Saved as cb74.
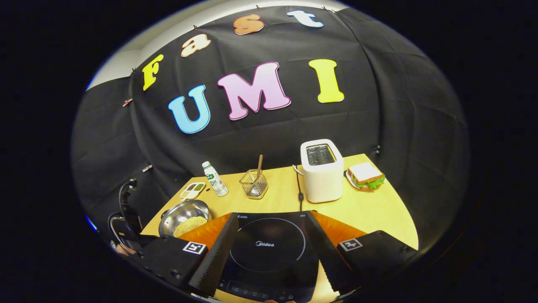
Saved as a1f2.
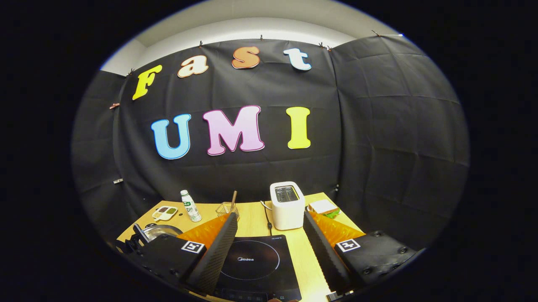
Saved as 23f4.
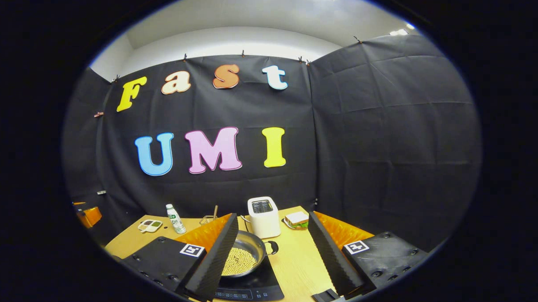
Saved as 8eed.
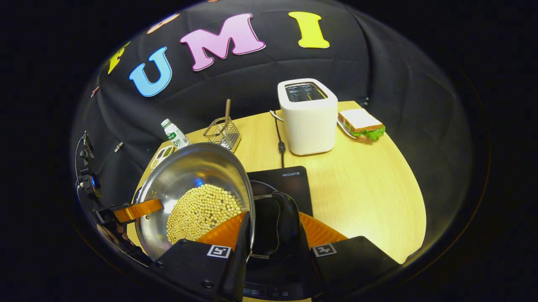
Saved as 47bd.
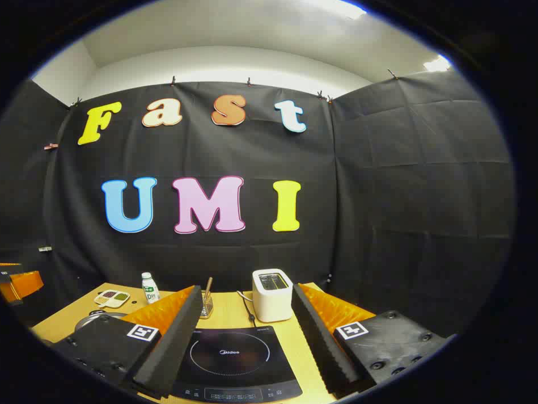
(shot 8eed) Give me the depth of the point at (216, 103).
Around 63.1 cm.

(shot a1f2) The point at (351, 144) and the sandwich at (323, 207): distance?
Around 63.8 cm, point to point.

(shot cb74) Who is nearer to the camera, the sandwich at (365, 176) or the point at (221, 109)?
The sandwich at (365, 176) sits closer.

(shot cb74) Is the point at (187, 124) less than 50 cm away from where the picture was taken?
No

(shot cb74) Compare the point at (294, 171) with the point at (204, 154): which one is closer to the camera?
The closer one is the point at (294, 171).

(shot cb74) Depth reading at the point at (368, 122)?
Roughly 68.8 cm.

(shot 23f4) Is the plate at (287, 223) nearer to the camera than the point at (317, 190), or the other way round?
Pretty sure it's the plate at (287, 223).

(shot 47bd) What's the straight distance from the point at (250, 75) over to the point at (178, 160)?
About 104.2 cm, straight-line.

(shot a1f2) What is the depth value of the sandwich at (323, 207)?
Estimated at 52.6 cm.

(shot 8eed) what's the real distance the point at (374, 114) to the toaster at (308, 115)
Roughly 74.8 cm in a straight line.

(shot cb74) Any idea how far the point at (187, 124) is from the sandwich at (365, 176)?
Straight line: 104.2 cm.

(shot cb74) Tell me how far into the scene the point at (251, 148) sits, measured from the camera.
Close to 83.2 cm.

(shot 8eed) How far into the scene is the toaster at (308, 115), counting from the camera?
24.6 cm, roughly.

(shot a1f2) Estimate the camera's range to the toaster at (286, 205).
It's roughly 44.5 cm from the lens.

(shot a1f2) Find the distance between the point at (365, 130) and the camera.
I'd say 76.5 cm.

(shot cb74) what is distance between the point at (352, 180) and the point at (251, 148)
Close to 60.5 cm.

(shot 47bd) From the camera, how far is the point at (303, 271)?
It's about 104.7 cm away.

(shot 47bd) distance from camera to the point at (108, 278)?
I'd say 64.0 cm.

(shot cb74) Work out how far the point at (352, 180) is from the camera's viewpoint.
Depth: 42.6 cm.

